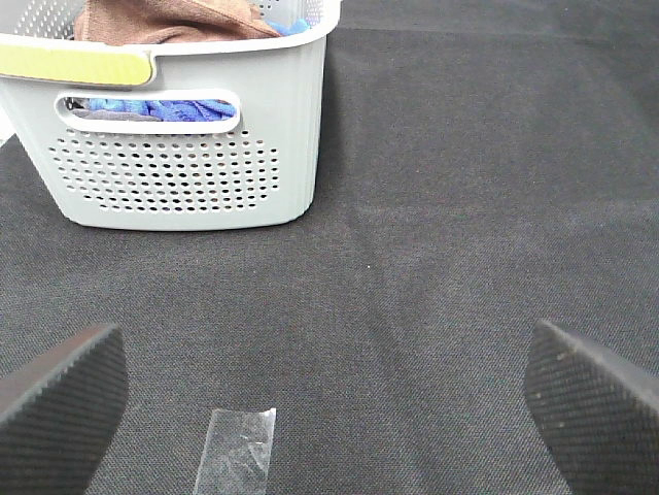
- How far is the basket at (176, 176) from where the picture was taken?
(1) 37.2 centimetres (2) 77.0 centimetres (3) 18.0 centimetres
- (1)
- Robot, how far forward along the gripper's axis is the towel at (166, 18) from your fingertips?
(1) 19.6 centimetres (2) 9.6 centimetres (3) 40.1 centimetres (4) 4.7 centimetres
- (3)
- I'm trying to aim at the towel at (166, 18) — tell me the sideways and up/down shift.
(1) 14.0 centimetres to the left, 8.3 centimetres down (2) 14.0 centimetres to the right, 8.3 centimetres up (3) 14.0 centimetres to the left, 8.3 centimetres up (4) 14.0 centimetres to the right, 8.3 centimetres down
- (3)
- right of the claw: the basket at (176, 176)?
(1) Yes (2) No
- (2)
